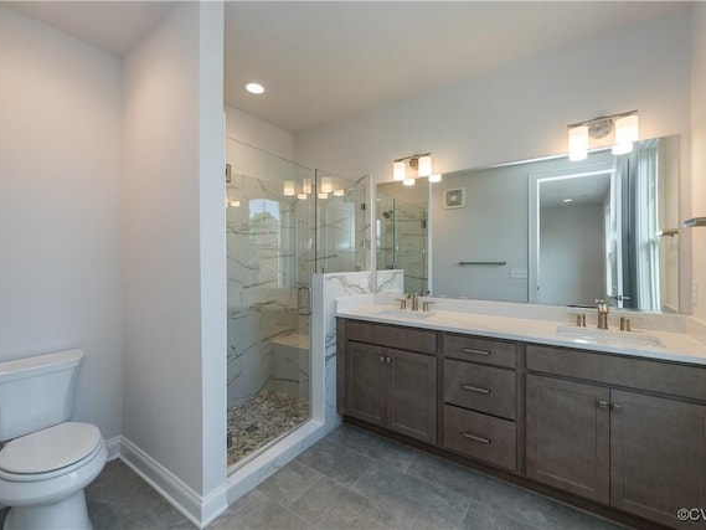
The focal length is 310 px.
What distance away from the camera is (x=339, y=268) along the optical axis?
109 inches

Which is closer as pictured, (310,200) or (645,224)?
(645,224)

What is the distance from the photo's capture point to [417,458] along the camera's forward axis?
202 cm

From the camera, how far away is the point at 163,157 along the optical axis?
1.72 m

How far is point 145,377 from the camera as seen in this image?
1.89m

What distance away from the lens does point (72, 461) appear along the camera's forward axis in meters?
1.34

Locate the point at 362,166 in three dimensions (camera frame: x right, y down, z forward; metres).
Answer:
(0.10, -0.92, 2.94)

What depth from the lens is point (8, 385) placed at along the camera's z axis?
1.54 metres

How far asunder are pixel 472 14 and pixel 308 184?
1690 mm

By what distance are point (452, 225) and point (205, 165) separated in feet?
5.95

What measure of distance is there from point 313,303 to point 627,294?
2062 mm

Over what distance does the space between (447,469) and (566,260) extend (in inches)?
61.0

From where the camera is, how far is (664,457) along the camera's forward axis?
1.34 m

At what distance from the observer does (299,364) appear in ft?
8.81

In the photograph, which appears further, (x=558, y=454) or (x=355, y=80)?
(x=355, y=80)

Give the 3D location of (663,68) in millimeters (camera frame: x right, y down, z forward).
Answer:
(1787, -1128, 1767)

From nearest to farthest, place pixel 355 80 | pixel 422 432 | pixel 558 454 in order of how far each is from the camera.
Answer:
pixel 558 454, pixel 422 432, pixel 355 80

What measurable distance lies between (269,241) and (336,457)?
1757 mm

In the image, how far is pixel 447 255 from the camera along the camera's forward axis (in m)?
2.52

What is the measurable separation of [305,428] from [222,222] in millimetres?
1560

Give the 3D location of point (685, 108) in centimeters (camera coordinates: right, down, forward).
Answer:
(187, -88, 172)

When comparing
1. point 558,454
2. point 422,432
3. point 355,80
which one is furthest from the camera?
point 355,80

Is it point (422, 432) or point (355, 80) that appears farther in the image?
point (355, 80)
